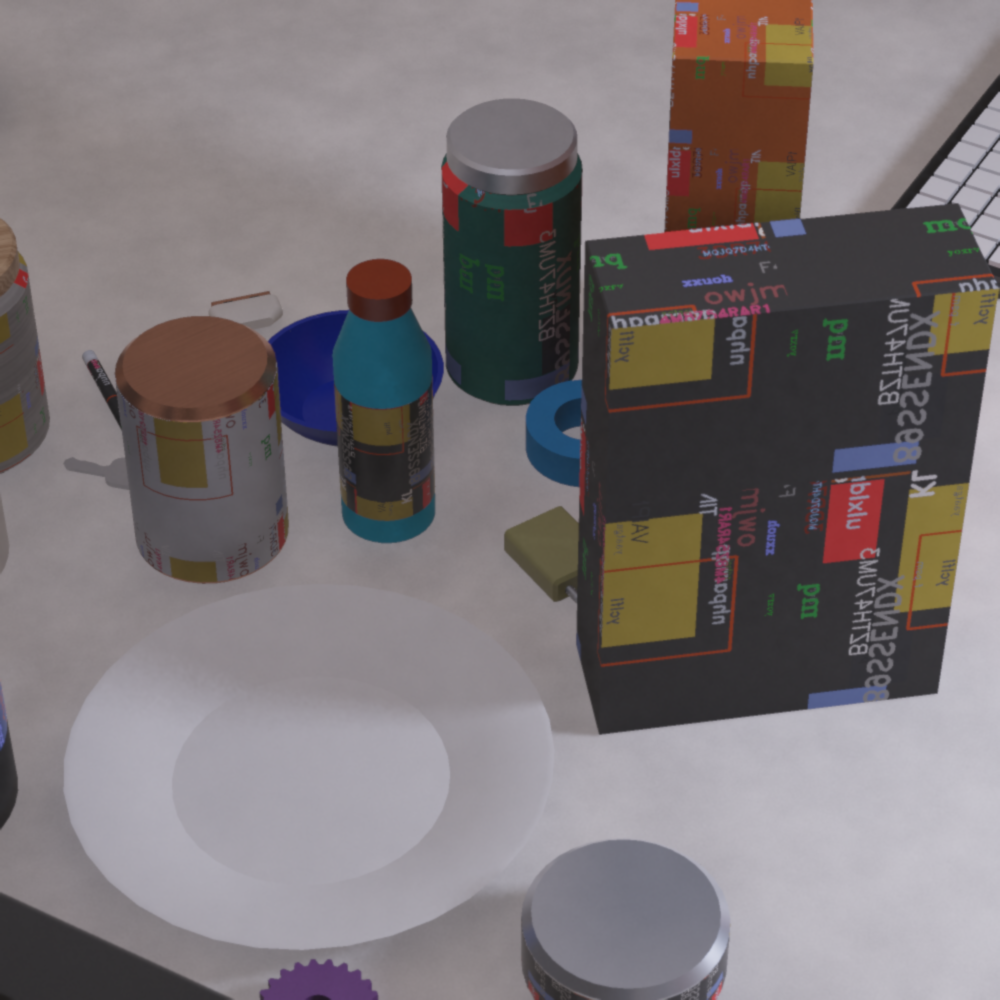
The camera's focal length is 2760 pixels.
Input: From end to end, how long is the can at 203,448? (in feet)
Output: Probably 0.4 feet.
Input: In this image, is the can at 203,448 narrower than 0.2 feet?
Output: no
